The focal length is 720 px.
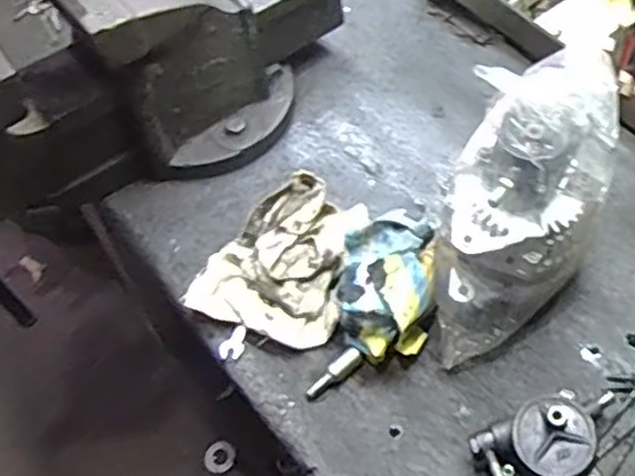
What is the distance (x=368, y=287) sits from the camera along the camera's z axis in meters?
0.750

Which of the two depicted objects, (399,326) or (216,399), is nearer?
(399,326)

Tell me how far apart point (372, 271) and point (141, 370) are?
1062 mm

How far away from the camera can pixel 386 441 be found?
2.469 ft

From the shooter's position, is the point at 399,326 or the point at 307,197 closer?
the point at 399,326

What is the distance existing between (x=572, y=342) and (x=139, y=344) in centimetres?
111.4

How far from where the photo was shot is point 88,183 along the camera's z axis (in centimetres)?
90.3

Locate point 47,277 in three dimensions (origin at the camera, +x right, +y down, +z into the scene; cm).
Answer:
(-66.2, 9.2, 189.9)

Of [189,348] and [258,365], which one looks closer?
[258,365]

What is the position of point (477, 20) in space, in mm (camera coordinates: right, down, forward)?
(240, -328, 1042)

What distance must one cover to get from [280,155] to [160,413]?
948 millimetres

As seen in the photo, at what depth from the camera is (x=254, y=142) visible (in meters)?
0.938

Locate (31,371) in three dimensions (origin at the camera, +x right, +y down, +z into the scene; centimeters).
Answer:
(-63.8, 29.5, 175.3)

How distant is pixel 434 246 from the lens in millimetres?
755

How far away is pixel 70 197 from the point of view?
915 mm

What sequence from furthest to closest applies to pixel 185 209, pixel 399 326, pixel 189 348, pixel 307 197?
1. pixel 189 348
2. pixel 185 209
3. pixel 307 197
4. pixel 399 326

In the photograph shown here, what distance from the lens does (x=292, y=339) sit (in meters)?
0.816

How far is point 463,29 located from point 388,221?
0.438m

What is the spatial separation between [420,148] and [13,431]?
1.230m

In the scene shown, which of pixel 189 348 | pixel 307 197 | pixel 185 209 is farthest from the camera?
pixel 189 348

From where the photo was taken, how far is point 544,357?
30.17 inches

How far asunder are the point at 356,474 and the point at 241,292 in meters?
0.242

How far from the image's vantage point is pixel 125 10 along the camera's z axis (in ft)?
2.420
